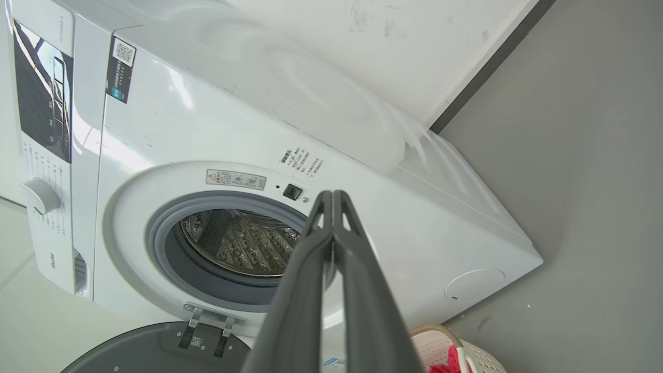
<question>Distance of point <453, 51> from the lens? (Unit: metres)</question>
<answer>~0.80 meters</answer>
<question>Can you see whether point <514, 292> or point <158, 234> is farther from the camera?</question>
<answer>point <514, 292></answer>
<question>Calculate the distance from point <591, 168> to point <514, 292>. (Unit: metres)</question>
<answer>~0.28 meters</answer>
<question>Give the depth of point <181, 30> relative to the camera. (Unit: metres)</question>
<answer>~0.32 meters</answer>
<question>What's the distance to point <591, 168> from the camera position? (Unit: metres)</question>
<answer>~0.47 meters</answer>
<question>Along the viewing direction, how far away is point <131, 185>? (Unit: metres)</question>
<answer>~0.36 meters</answer>
<question>Camera-to-point <413, 263> range? (Unit: metres)</question>
<answer>~0.44 meters</answer>
